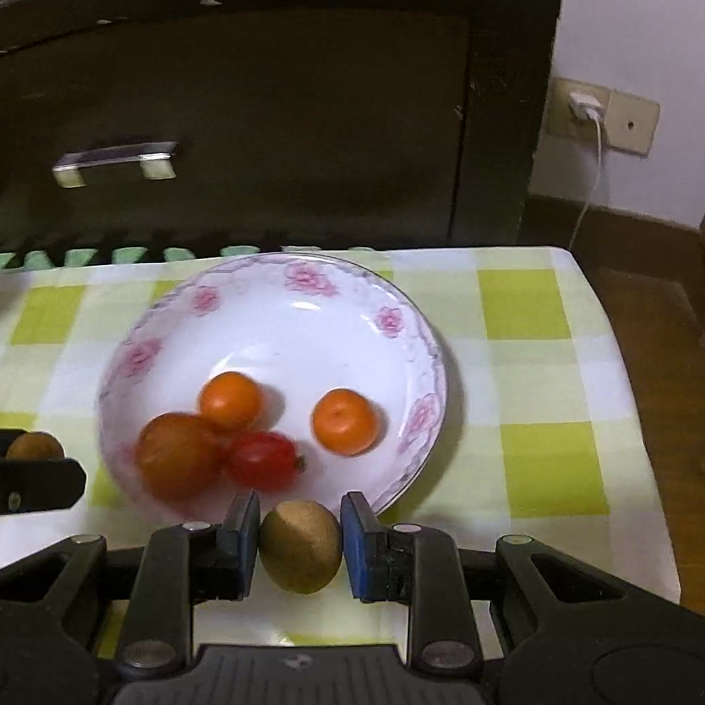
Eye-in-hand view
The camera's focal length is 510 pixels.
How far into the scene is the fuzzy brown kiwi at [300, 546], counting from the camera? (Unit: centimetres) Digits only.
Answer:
13.0
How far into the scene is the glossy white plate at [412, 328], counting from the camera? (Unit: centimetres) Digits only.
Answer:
26.5
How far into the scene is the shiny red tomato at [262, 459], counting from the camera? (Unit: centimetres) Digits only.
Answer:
23.2
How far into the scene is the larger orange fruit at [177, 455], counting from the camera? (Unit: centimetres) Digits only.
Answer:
22.3
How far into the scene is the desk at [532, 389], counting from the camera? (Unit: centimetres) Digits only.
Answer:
26.6
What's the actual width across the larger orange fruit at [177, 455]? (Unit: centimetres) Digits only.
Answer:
4.2
